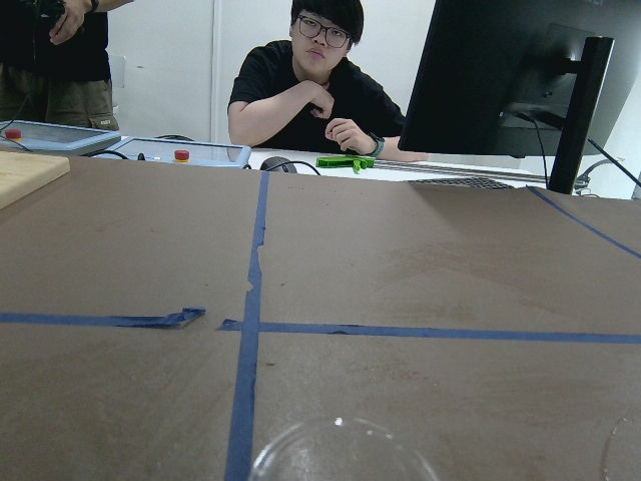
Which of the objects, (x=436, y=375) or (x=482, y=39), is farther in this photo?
(x=482, y=39)

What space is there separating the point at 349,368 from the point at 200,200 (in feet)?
1.024

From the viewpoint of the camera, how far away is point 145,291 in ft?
1.046

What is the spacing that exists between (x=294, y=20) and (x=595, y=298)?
99.9 cm

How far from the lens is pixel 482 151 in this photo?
2.587ft

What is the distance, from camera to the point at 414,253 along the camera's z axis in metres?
0.434

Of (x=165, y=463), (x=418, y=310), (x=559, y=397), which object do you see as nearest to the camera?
(x=165, y=463)

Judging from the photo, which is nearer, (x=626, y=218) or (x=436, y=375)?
(x=436, y=375)

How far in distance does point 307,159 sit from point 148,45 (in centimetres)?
154.0

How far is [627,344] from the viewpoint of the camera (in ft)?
1.051

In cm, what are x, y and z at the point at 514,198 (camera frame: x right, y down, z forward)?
(27.3, -5.7, 65.7)

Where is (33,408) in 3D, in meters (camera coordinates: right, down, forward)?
(-0.132, 0.078, 0.211)

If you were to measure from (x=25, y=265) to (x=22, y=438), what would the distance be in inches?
7.02

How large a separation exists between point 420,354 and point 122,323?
0.596 feet

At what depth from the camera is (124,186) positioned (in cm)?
52.6

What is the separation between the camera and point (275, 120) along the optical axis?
48.75 inches

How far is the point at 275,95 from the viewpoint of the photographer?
4.089ft

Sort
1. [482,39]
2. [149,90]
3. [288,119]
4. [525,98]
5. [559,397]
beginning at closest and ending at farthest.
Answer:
1. [559,397]
2. [482,39]
3. [525,98]
4. [288,119]
5. [149,90]

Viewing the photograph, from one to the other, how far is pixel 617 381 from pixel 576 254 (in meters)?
0.227

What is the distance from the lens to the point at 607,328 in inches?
13.33

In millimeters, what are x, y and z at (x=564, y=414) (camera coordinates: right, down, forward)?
(129, 93, 246)

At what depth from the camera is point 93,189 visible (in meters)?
0.503

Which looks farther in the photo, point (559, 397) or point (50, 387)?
point (559, 397)
